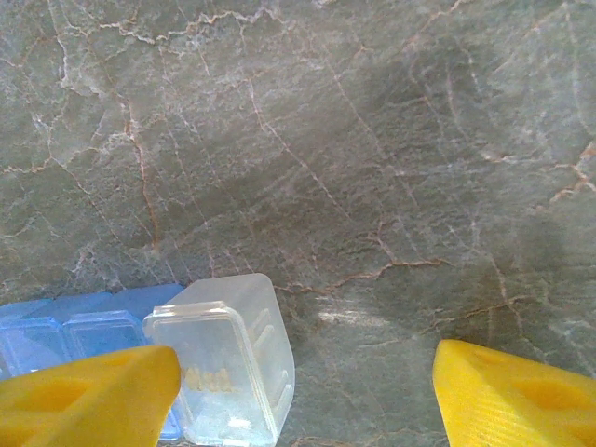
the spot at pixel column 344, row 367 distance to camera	10.4cm
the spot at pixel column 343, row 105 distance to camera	8.3cm
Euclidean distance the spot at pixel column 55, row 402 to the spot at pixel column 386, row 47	9.9cm
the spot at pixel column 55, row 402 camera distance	7.1cm
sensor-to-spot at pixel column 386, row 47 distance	7.7cm
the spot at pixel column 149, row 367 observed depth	8.0cm
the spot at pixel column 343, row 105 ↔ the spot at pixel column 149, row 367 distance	7.3cm
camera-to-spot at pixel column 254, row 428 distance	9.1cm
